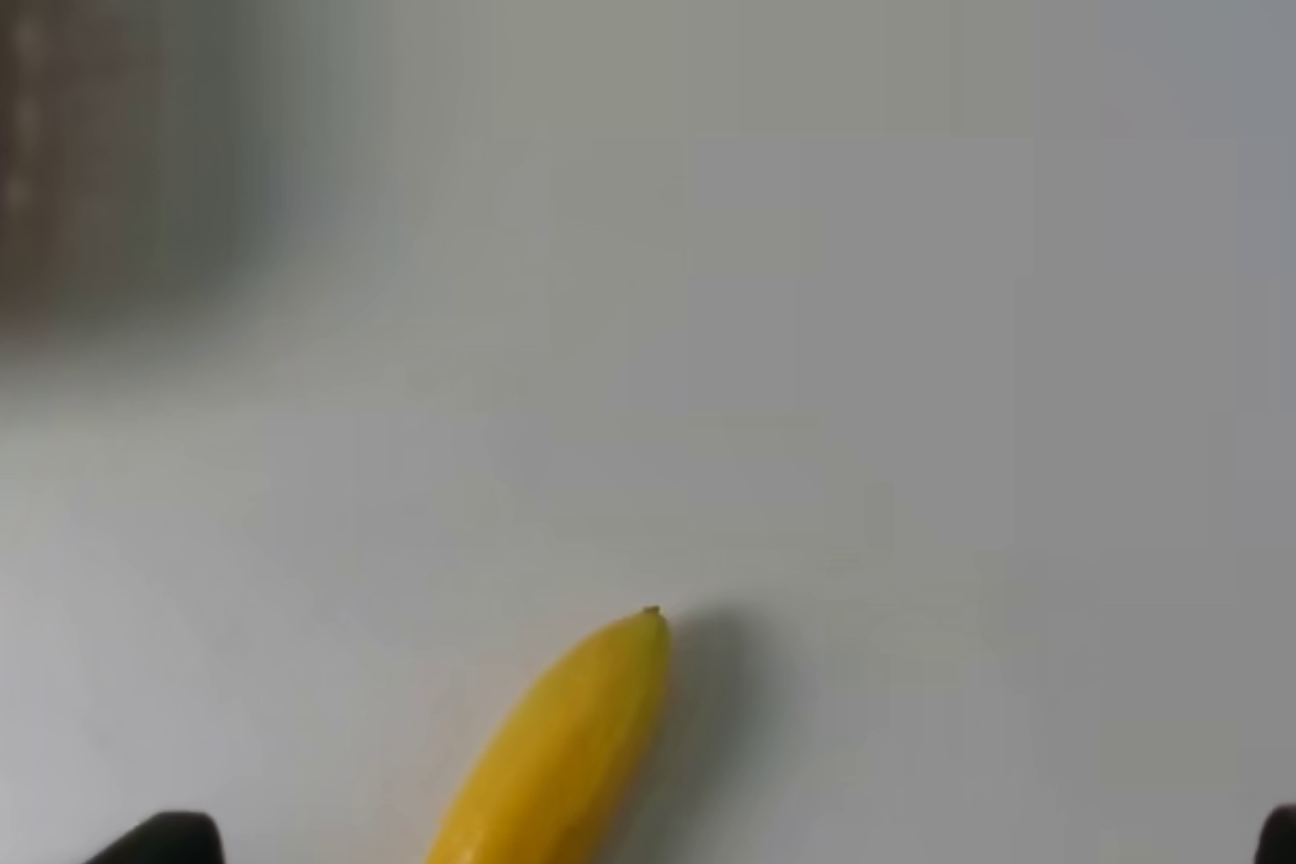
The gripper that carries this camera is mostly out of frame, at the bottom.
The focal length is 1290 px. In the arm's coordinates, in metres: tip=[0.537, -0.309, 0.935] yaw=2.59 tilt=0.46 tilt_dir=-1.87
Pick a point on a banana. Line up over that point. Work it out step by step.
Banana: at (531, 811)
Where the gripper would land: (801, 681)
Gap right in the image ≈ -0.066 m
Gap up in the image ≈ -0.030 m
Image right, in the arm's axes = (cos(yaw), sin(yaw)) = (cos(2.59), sin(2.59)) = (-0.852, 0.524)
Image up, in the arm's axes = (-sin(yaw), cos(yaw)) = (-0.524, -0.852)
Move = gap right × image right + gap up × image up = -0.066 × (-0.852, 0.524) + (-0.030) × (-0.524, -0.852) = (0.072, -0.009) m
New position = tip + move = (0.537, -0.309) + (0.072, -0.009) = (0.609, -0.318) m
Length of the move = √(0.072² + (-0.009)²) = 0.073 m
Lined up to begin with (within 0.02 m)? 0.073 ≥ 0.02, so no
